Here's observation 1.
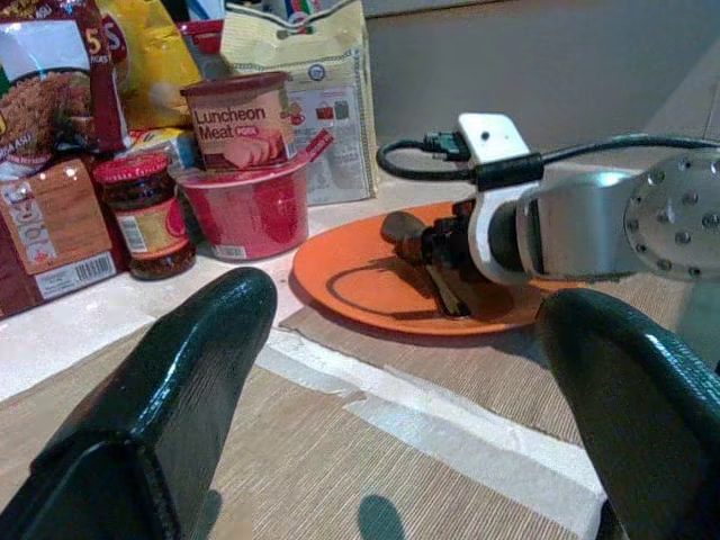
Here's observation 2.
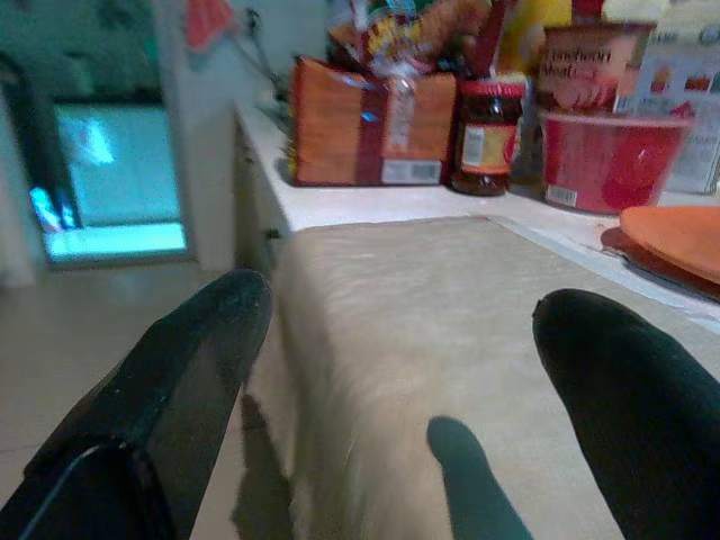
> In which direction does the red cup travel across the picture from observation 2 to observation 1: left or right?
left
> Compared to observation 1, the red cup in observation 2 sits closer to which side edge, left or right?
right
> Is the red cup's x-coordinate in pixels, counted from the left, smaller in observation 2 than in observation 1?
no
